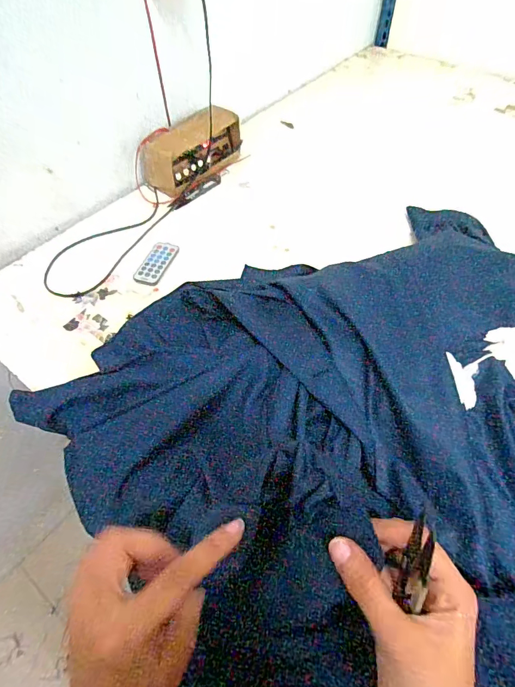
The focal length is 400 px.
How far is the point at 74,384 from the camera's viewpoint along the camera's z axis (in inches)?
18.35

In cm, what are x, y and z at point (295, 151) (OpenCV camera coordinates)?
(7.5, -37.4, 77.1)

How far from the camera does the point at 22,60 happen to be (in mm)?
508

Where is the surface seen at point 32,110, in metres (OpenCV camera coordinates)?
(-0.308, -0.318, 0.540)

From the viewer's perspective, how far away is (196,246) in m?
0.613

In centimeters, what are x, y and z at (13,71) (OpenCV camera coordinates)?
(-31.1, -34.8, 50.5)

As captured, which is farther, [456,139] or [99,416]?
[456,139]

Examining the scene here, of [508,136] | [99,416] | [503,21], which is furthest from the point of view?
[503,21]

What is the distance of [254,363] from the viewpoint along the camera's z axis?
426 mm

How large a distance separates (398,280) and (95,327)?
15.49 inches

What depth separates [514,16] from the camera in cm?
134.4

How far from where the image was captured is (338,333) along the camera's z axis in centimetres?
43.0

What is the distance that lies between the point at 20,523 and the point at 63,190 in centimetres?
92.0

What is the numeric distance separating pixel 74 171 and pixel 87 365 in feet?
1.102

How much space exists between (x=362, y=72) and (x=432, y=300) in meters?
0.822

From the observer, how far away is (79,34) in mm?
538

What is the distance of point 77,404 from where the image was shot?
1.485 feet

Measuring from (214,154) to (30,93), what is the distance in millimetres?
300

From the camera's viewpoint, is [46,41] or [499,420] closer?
[499,420]

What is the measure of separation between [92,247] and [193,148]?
0.247m

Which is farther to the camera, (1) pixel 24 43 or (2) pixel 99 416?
(1) pixel 24 43

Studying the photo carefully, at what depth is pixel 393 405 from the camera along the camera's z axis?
387 mm

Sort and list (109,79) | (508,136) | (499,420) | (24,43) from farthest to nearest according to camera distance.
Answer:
(508,136)
(109,79)
(24,43)
(499,420)
